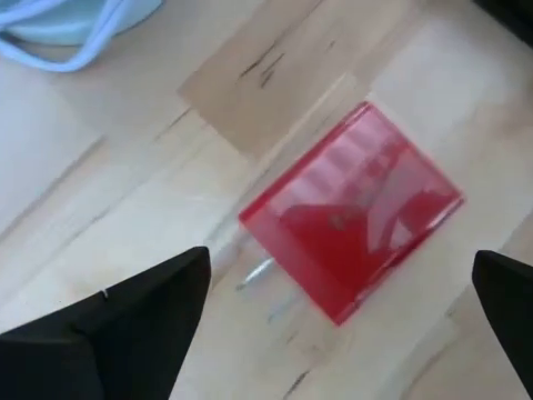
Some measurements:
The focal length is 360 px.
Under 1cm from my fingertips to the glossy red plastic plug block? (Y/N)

N

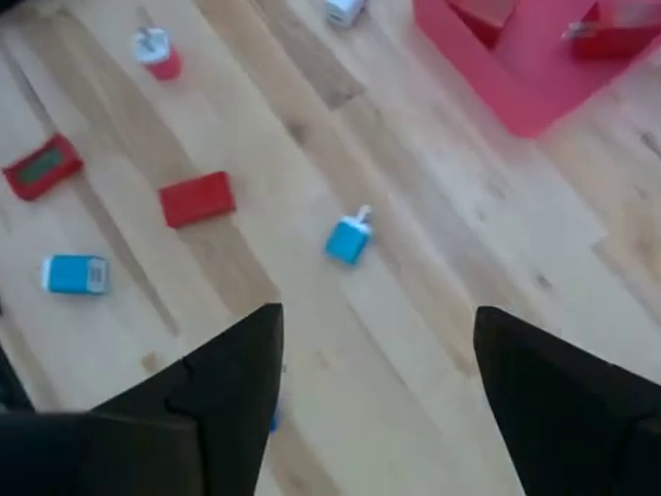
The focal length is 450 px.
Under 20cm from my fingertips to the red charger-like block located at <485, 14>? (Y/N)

N

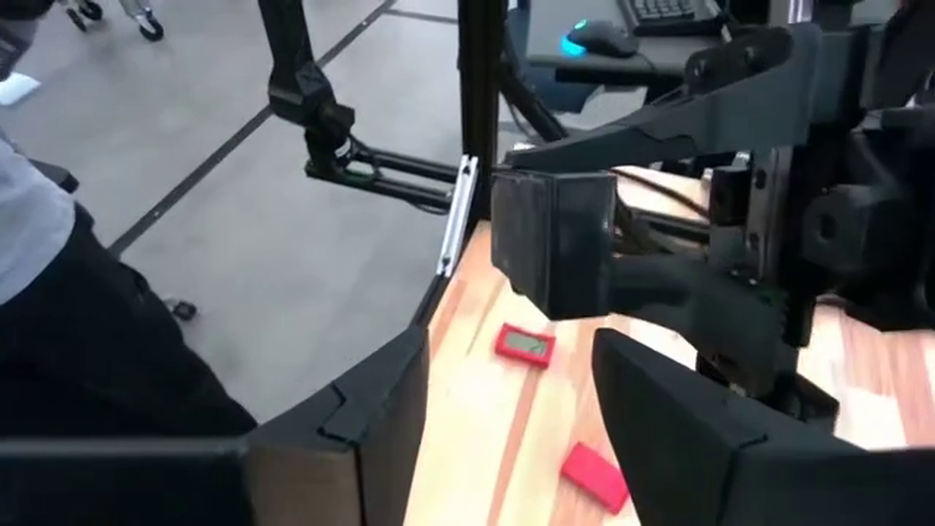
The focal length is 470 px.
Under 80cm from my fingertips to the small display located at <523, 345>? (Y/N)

Y

